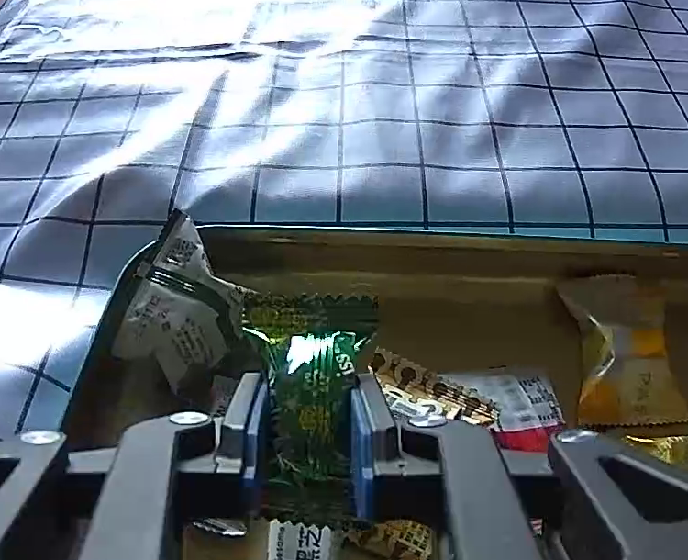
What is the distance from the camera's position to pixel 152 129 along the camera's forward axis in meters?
0.373

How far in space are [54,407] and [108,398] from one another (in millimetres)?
24

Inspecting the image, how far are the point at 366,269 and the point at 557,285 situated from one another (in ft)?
0.295

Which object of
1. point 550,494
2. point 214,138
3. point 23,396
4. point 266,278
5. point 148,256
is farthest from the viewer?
point 214,138

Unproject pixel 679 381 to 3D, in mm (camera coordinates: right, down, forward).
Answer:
(149, 47, 279)

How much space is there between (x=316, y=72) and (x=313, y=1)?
0.299 ft

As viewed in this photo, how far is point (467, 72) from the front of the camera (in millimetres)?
398

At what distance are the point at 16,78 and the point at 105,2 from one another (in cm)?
10.5

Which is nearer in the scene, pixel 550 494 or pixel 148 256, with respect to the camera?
pixel 550 494

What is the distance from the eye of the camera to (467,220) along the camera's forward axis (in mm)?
325

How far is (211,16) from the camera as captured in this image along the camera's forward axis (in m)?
0.452

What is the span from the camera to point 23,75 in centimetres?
41.7

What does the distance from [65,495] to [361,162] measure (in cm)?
27.8

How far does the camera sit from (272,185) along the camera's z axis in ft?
1.114

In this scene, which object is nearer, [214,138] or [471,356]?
[471,356]

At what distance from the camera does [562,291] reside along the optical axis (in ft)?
1.003

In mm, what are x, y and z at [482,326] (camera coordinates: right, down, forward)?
(63, 21, 306)

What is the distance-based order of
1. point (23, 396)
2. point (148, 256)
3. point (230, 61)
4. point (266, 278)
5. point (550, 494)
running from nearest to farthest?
point (550, 494) < point (23, 396) < point (148, 256) < point (266, 278) < point (230, 61)

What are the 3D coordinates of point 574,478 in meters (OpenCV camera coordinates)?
(0.031, 0.027, 0.086)

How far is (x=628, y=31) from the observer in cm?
42.1

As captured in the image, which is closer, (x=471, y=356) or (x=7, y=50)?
(x=471, y=356)

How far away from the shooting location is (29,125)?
0.385 meters

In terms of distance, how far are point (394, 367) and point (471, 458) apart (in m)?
0.175
